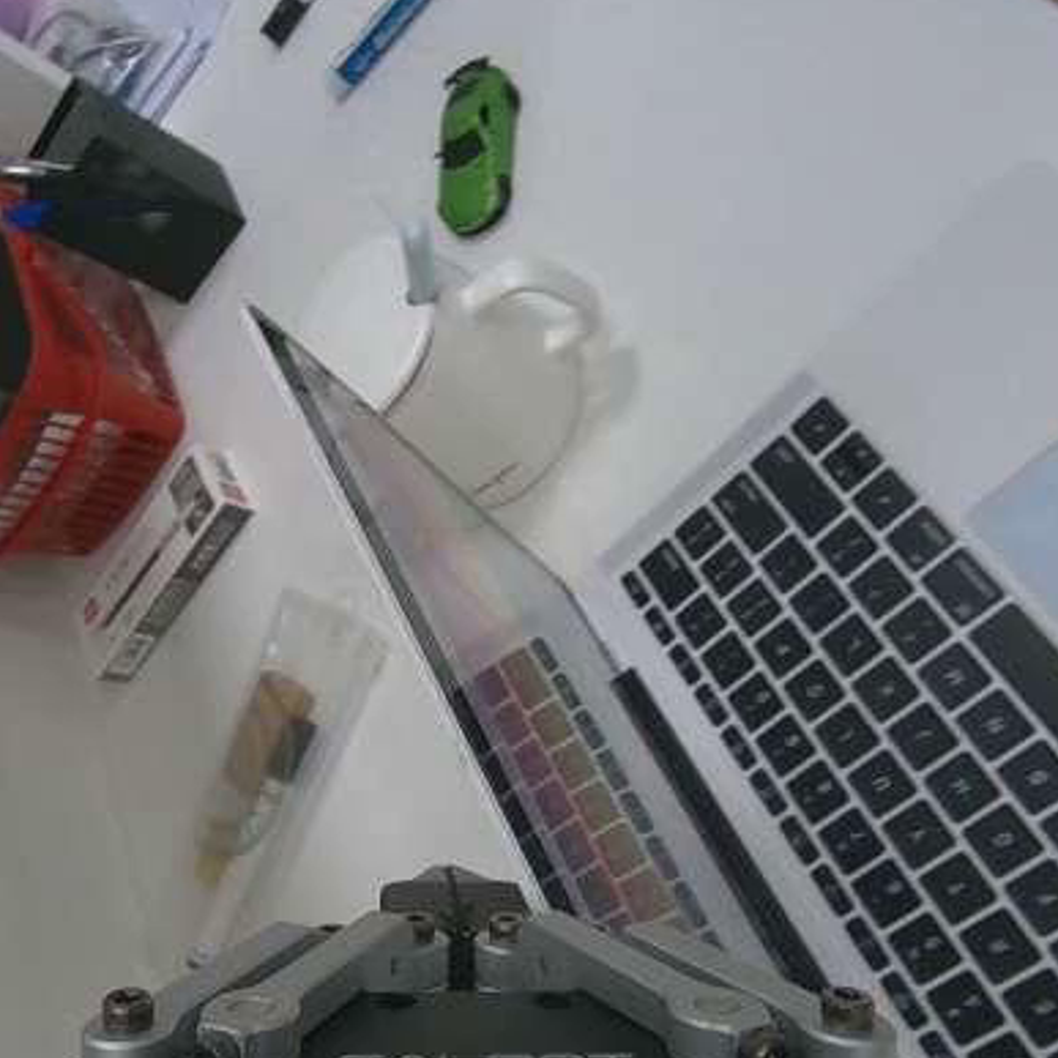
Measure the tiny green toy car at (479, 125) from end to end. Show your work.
True size ≈ 8.8 cm
Edge pixels: (469, 234), (486, 57)
Size in pixels = √((486 − 469)² + (234 − 57)²) = 178 px
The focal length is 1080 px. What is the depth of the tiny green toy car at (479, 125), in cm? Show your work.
Distance from the camera = focal length × true size ÷ size in pixels = 1080 × 8.8 ÷ 178 = 53.4 cm
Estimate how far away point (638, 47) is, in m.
0.482
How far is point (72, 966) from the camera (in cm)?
56.0
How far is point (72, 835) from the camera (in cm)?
61.8
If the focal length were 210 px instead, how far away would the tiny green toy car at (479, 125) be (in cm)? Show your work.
Distance from the camera = focal length × true size ÷ size in pixels = 210 × 8.8 ÷ 178 = 10.4 cm
